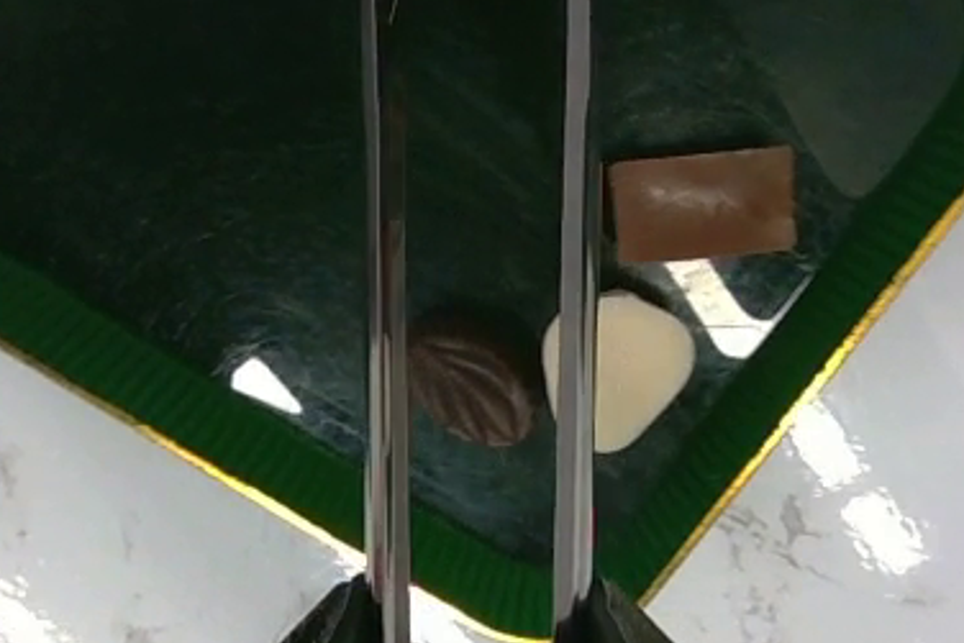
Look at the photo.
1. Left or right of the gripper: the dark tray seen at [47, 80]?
left
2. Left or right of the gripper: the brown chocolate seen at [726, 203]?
right
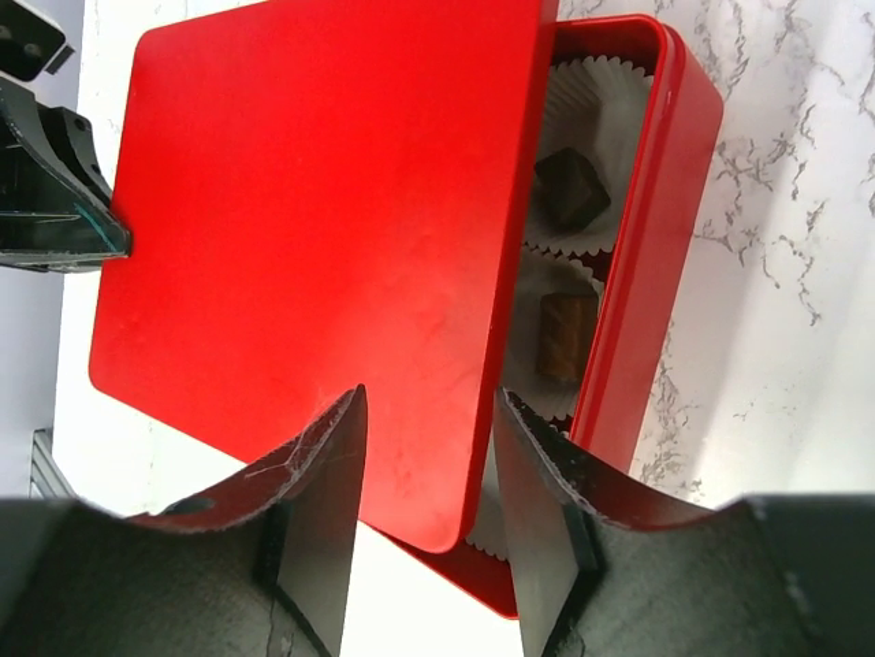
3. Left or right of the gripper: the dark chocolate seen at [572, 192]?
right
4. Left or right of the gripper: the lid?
left
